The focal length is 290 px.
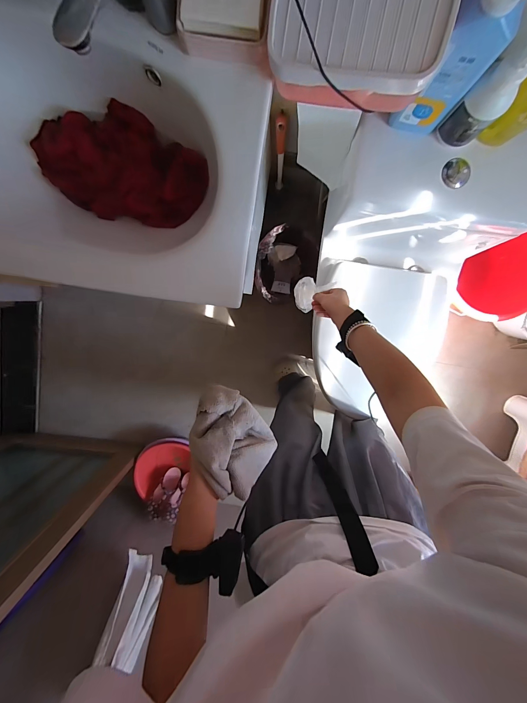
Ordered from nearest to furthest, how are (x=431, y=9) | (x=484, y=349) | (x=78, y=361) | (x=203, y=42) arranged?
(x=431, y=9), (x=203, y=42), (x=484, y=349), (x=78, y=361)

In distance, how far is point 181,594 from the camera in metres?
0.351

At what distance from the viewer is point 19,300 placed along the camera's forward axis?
1214 mm

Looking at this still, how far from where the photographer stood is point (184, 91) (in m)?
0.460

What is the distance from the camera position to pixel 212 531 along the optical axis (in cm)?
40.0

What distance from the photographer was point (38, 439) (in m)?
1.350

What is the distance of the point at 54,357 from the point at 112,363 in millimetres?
255

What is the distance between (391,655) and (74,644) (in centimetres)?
140.3

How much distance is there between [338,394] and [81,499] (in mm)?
964

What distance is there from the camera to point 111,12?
419 mm

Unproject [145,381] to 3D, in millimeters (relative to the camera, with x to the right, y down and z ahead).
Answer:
(-683, 173, 1667)

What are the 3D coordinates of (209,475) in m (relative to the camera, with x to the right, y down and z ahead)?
(-0.075, 0.174, 0.402)

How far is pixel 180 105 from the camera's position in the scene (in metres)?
0.481

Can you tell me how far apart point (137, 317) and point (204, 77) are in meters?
1.261

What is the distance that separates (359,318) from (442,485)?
301mm

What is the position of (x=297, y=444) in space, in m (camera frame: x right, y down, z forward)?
(0.088, 0.236, 0.734)

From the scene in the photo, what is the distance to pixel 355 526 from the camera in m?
0.443

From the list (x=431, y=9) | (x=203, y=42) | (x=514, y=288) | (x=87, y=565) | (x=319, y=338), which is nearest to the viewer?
(x=431, y=9)

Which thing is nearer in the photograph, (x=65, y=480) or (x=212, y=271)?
(x=212, y=271)

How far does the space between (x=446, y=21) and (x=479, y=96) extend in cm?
19.1

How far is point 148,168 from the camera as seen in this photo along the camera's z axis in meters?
0.550

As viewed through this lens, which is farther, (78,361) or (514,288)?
(78,361)

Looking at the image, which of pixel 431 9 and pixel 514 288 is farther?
pixel 514 288
